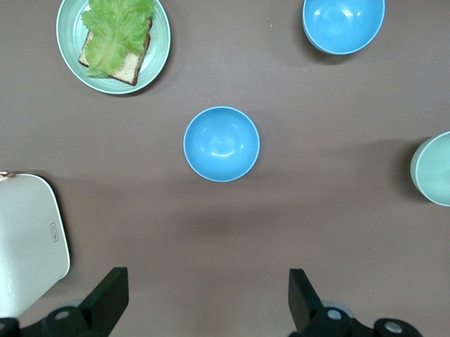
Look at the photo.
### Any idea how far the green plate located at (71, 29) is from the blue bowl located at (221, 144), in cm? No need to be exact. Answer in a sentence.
The 3D distance between the green plate located at (71, 29) and the blue bowl located at (221, 144) comes to 34 centimetres.

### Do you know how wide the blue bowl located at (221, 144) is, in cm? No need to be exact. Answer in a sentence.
In reality, the blue bowl located at (221, 144) is 13 centimetres wide.

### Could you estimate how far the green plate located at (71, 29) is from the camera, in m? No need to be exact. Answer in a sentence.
In this image, the depth of the green plate located at (71, 29) is roughly 0.48 metres.

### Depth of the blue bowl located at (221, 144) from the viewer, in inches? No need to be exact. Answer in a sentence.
The blue bowl located at (221, 144) lies at roughly 20 inches from the camera.

